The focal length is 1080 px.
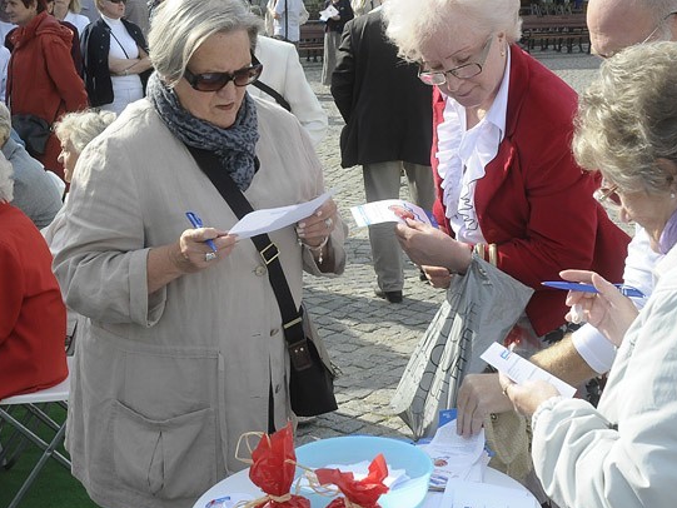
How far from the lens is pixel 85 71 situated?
8334mm

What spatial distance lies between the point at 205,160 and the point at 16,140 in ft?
11.6

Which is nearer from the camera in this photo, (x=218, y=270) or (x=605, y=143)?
(x=605, y=143)

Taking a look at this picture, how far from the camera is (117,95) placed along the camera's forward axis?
823 centimetres

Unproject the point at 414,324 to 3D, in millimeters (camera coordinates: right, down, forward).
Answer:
(486, 451, 6901)

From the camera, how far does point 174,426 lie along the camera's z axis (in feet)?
8.50

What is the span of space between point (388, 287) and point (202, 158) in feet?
15.7

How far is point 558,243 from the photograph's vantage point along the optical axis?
2927mm

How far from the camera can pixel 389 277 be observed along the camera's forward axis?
731 centimetres

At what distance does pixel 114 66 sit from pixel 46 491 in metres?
4.21

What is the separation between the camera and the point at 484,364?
2.92 metres

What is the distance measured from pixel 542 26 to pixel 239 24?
24.0 metres

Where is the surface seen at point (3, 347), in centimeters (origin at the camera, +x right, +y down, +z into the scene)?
(-134, 37, 426)

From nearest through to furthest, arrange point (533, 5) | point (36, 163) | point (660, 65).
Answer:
1. point (660, 65)
2. point (36, 163)
3. point (533, 5)

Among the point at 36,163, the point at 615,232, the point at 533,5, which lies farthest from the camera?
the point at 533,5

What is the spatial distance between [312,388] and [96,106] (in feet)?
19.3

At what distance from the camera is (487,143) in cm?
298

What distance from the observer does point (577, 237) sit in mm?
2925

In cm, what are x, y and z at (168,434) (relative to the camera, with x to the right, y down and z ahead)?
(-41, 44, 259)

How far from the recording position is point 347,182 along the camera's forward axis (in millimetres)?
11357

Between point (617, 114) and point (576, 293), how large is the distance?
0.68 meters

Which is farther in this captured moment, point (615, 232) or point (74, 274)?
point (615, 232)

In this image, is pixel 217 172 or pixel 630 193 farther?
pixel 217 172
